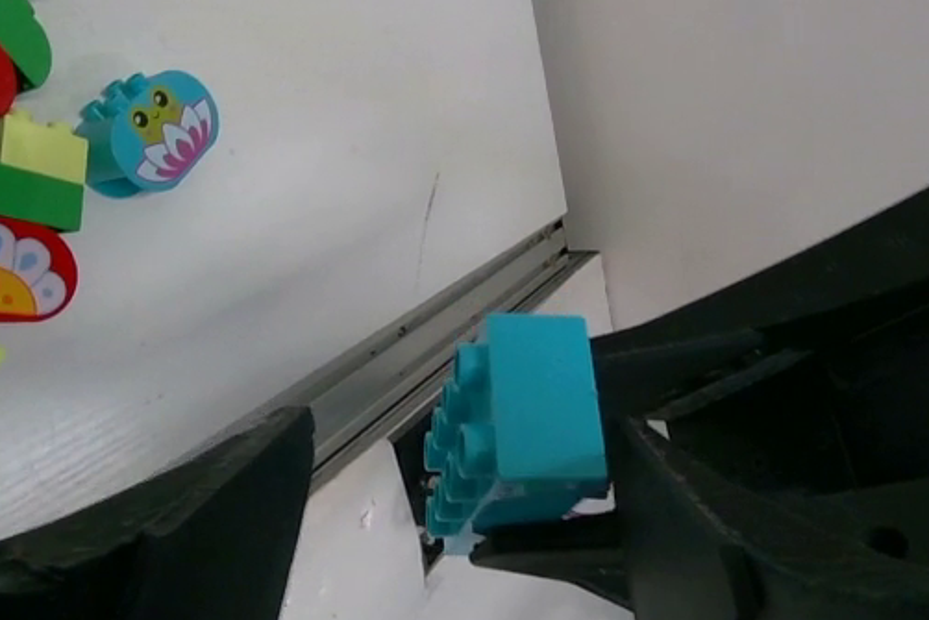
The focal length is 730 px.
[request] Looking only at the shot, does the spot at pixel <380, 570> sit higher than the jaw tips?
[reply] No.
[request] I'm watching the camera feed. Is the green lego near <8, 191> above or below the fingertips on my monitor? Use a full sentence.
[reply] In the picture, the green lego near <8, 191> is above the fingertips.
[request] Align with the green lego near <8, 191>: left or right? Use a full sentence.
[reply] The side of the gripper that the green lego near <8, 191> is on is the left.
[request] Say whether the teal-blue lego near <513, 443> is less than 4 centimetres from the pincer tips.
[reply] Yes
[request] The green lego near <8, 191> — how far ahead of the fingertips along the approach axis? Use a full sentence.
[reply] The approach depth from the fingertips to the green lego near <8, 191> is about 13.1 centimetres.
